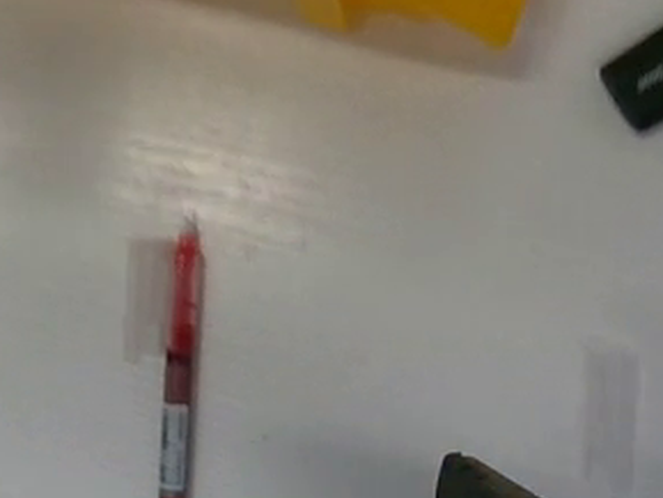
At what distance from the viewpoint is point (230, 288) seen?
0.305m

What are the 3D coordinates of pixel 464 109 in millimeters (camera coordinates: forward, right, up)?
(301, 41, 44)

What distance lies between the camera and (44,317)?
0.310m

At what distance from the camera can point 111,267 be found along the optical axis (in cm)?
30.8

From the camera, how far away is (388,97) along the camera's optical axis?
303 mm

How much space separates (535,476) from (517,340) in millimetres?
45

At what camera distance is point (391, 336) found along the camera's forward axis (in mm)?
300

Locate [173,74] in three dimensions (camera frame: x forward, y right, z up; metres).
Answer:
(0.309, -0.054, 0.058)

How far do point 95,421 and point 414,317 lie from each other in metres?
0.116

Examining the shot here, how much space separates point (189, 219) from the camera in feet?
1.006

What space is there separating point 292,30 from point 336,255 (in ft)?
0.246

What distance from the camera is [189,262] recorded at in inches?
12.00

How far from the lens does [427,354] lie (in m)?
0.299

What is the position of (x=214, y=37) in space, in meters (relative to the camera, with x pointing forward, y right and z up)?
(0.308, -0.040, 0.070)

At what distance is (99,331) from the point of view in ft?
1.011

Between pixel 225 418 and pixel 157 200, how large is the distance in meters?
0.078

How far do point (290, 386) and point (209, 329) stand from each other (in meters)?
0.034

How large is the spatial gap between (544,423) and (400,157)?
3.85 inches
